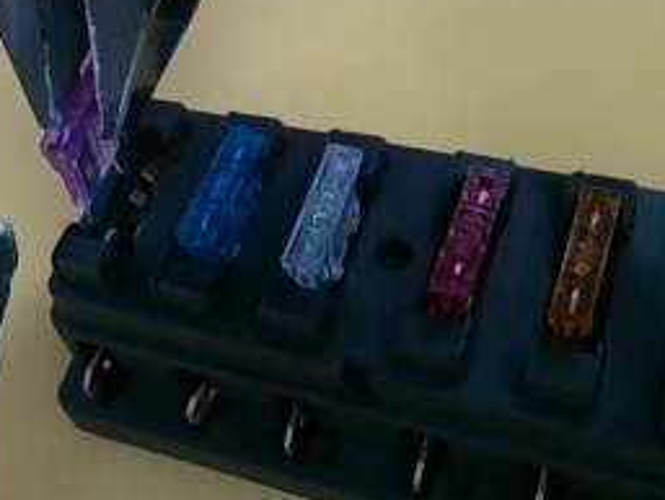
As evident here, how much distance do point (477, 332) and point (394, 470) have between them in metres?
0.02

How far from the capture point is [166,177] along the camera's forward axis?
0.469ft

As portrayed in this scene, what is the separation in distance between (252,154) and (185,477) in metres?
0.05

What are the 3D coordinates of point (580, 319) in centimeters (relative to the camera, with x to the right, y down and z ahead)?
(2.9, 0.8, 12.3)

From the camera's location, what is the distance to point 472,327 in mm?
129

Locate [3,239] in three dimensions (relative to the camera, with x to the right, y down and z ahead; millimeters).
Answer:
(-32, -1, 99)

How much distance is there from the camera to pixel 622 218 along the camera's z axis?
13.2 cm

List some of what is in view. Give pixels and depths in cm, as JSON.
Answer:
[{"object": "fuse box", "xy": [407, 358], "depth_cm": 12.5}]

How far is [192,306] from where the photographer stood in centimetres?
13.2

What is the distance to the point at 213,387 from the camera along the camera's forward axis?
0.458 ft

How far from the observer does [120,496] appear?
141 mm

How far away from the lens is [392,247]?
0.449ft

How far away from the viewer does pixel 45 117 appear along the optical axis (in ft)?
0.43
